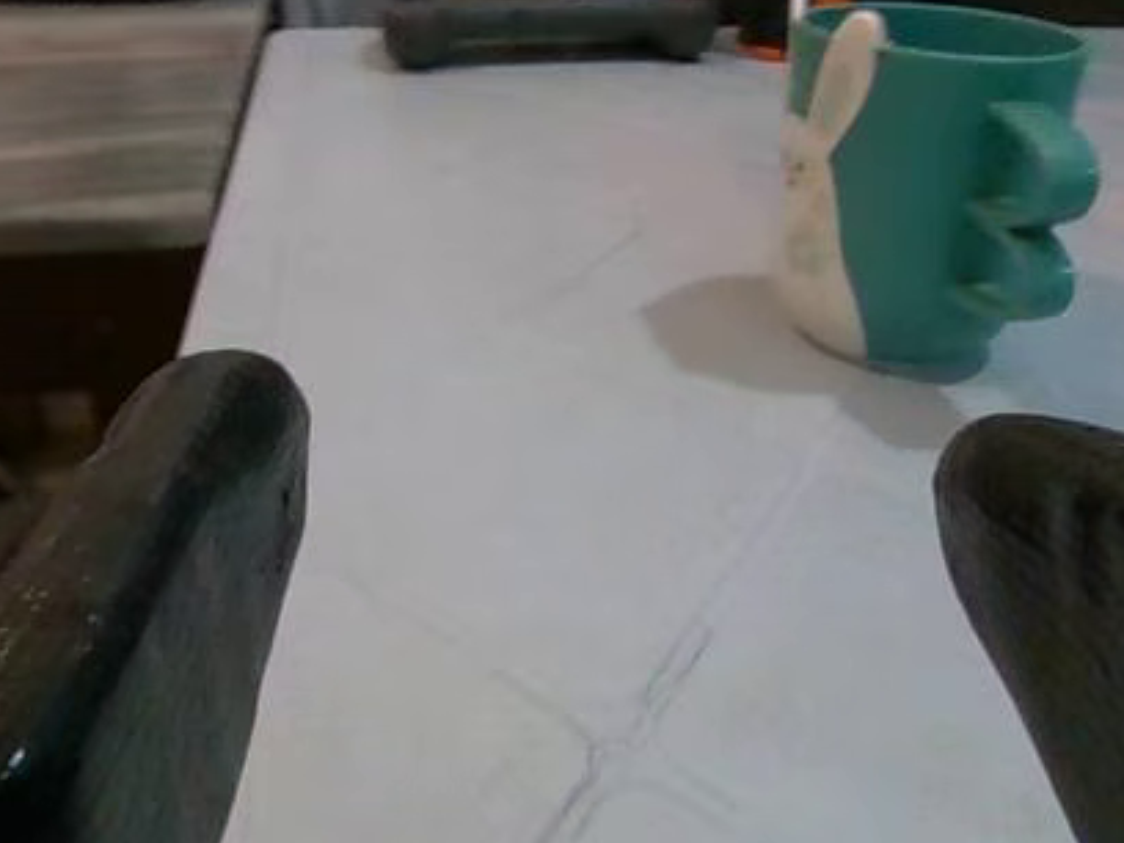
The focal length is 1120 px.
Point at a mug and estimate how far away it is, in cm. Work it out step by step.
Pixel: (924, 180)
Endpoints: (785, 183), (1093, 203)
Apparent size = √((1093 - 785)² + (203 - 183)²) = 309 px
Physical size ≈ 8.4 cm
Depth = focal length × physical size / apparent size = 1120 × 8.4 / 309 = 30.4 cm
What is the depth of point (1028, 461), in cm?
9.1
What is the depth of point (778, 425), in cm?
30.8
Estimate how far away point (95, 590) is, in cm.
6.3
